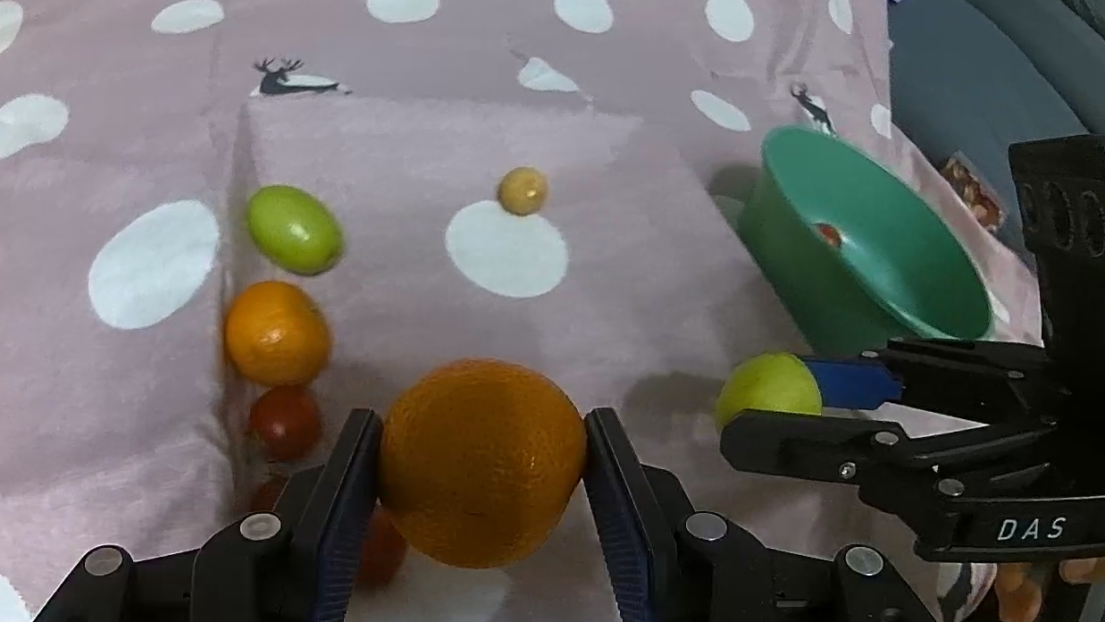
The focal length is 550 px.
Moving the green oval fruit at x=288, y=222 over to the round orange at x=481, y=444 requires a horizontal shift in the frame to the right.
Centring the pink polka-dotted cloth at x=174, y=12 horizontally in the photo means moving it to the right.
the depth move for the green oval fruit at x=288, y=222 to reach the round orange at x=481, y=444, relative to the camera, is closer
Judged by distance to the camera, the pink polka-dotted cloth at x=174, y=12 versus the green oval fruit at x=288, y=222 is farther.
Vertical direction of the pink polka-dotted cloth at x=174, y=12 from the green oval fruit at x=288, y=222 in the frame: up
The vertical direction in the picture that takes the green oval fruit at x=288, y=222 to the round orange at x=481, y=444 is down.
